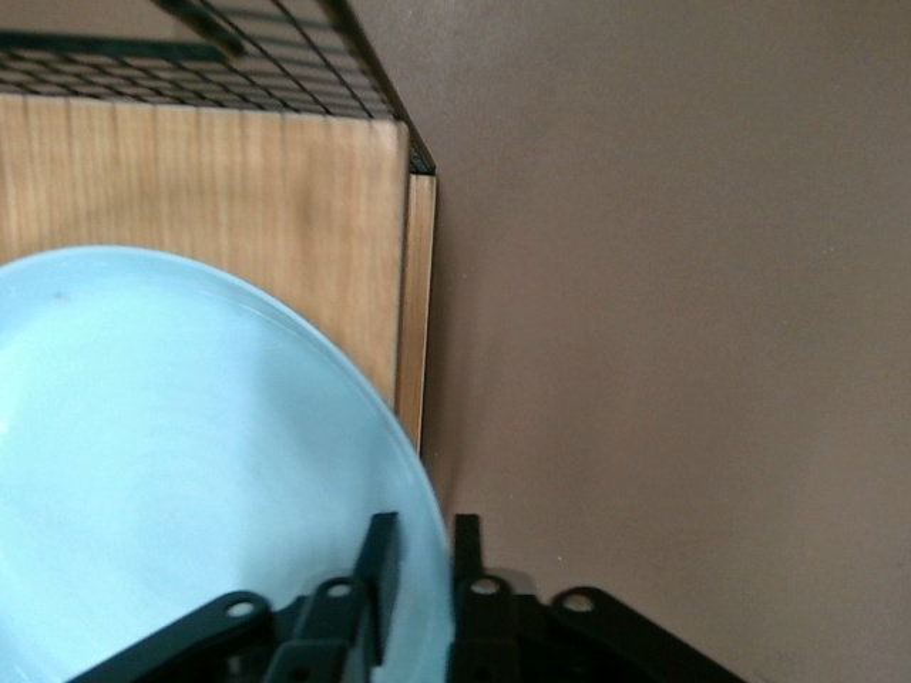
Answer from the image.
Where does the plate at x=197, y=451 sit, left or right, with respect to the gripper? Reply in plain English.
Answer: Compared with the jaws, the plate is off to the left.
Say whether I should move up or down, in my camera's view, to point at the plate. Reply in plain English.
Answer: In the gripper's camera frame, the direction toward the plate is up.
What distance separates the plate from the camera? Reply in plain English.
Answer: The camera's distance to the plate comes out to 166 millimeters.
